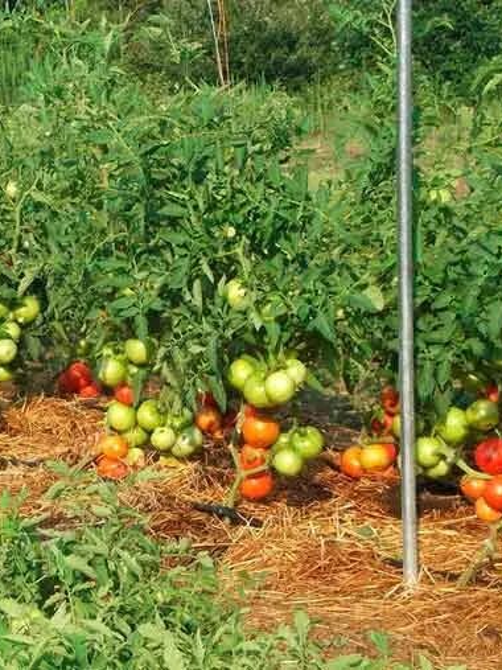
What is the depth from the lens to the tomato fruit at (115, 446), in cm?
427.3
